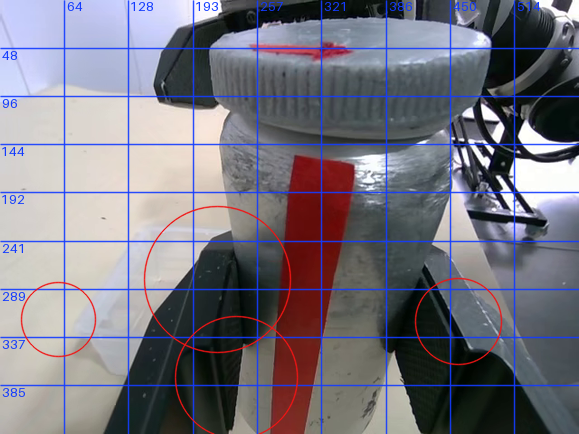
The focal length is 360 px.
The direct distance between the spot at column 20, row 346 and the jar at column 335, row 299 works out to 227 millimetres.
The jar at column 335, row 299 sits 65 millimetres from the camera.
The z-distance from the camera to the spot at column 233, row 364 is 71 millimetres.
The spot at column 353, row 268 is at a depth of 62 millimetres.
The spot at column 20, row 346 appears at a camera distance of 206 millimetres.
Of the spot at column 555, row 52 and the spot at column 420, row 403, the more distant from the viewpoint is the spot at column 555, row 52.
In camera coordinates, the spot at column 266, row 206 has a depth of 60 millimetres.
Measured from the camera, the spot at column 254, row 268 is 68 millimetres away.
